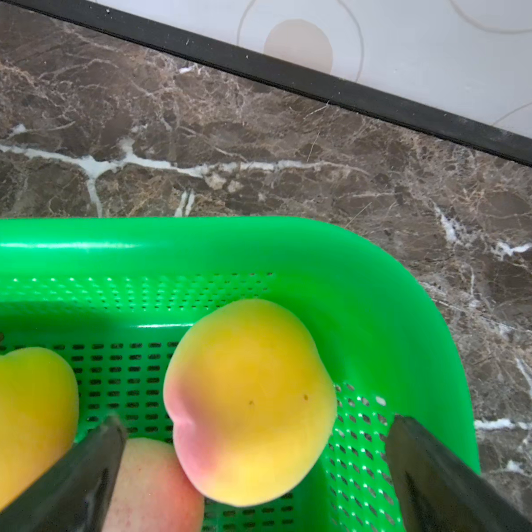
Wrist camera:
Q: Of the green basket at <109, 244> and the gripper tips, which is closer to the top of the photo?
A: the green basket at <109, 244>
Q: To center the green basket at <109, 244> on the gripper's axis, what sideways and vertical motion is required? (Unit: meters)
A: 0.052 to the left / 0.047 up
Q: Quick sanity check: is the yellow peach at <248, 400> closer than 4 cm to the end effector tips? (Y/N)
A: Y
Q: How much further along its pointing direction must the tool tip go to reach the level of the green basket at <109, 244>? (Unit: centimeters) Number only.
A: 3.2
